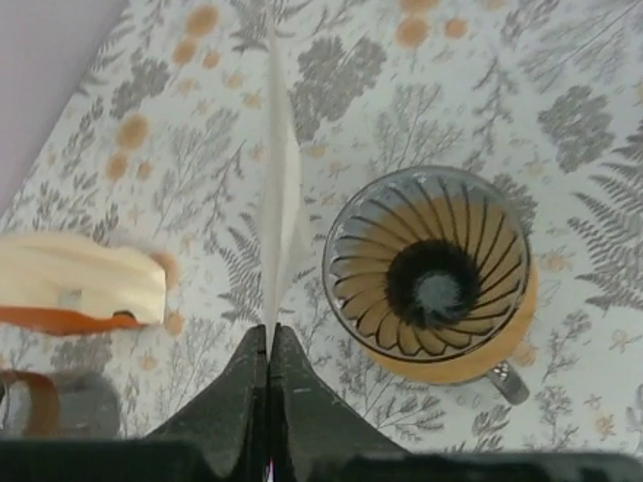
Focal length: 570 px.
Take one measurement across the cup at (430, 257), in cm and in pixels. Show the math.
Actual size ≈ 12.6 cm
Edges: (421, 380), (438, 167)
Size in pixels = √((438 − 421)² + (380 − 167)²) = 214 px
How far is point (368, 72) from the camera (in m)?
0.537
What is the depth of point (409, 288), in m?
0.374
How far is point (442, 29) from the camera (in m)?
0.521
